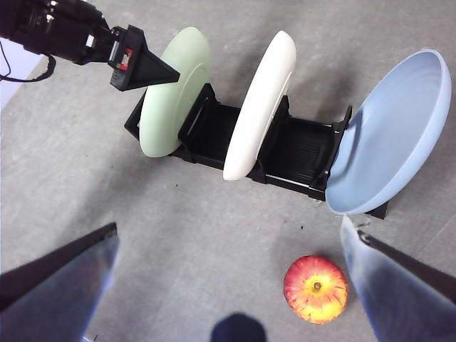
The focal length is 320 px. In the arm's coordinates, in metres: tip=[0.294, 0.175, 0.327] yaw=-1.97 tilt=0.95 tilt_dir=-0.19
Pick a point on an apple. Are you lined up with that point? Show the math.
Apple: pixel (315, 288)
Spot straight below the gripper: (300, 321)
Gap right in the image ≈ 0.024 m
Gap up in the image ≈ 0.024 m
Image right, in the arm's axes = (cos(yaw), sin(yaw)) = (cos(-1.97), sin(-1.97)) = (-0.389, -0.921)
Image up, in the arm's axes = (-sin(yaw), cos(yaw)) = (0.921, -0.389)
Move = gap right * image right + gap up * image up = 0.024 * (-0.389, -0.921) + 0.024 * (0.921, -0.389) = (0.013, -0.031) m
Target = tip + move = (0.294, 0.175) + (0.013, -0.031) = (0.307, 0.144) m
Distance to move = sqrt(0.013^2 + (-0.031)^2) = 0.034 m
Lined up (within 0.02 m)? 0.034 >= 0.02, so no
